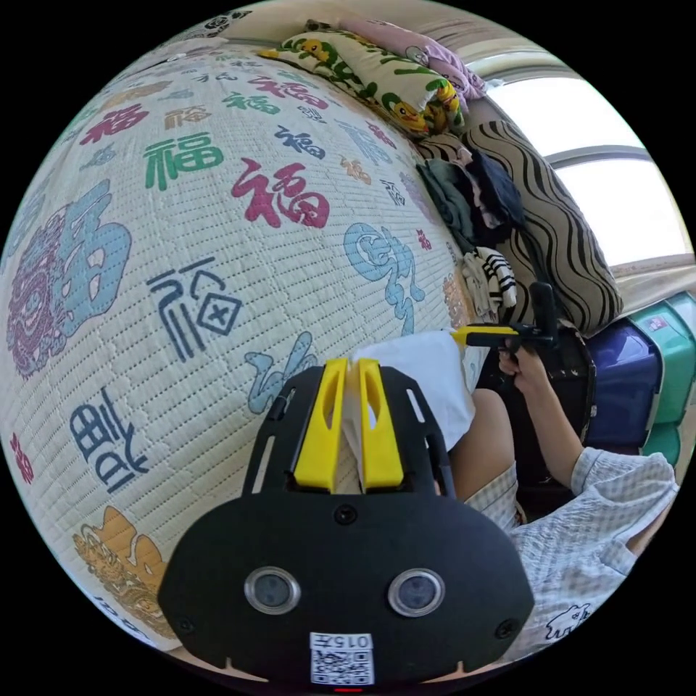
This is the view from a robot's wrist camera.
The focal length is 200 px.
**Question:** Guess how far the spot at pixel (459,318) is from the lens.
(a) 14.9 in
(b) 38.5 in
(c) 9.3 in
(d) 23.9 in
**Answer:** (a) 14.9 in

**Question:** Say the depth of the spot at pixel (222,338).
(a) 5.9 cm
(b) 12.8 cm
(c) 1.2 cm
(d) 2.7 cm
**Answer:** (b) 12.8 cm

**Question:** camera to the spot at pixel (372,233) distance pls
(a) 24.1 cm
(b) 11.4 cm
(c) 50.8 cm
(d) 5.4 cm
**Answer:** (a) 24.1 cm

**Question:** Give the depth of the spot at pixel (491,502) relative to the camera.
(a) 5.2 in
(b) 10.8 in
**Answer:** (b) 10.8 in

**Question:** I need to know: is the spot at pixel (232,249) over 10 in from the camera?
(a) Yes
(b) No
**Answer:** (b) No

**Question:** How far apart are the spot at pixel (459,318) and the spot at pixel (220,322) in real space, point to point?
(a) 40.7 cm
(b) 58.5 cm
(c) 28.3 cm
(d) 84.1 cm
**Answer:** (a) 40.7 cm

